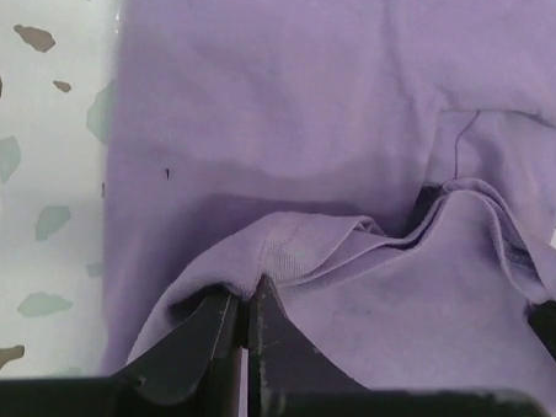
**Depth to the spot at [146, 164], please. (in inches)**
Approx. 6.4 inches.

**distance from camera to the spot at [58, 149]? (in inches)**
Approx. 6.2 inches.

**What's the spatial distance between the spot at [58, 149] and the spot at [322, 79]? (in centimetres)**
Approx. 9.5 centimetres.

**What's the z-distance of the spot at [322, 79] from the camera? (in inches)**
Approx. 6.9 inches.

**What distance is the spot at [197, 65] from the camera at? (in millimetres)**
Approx. 159 millimetres.

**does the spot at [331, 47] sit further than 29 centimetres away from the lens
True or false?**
False.

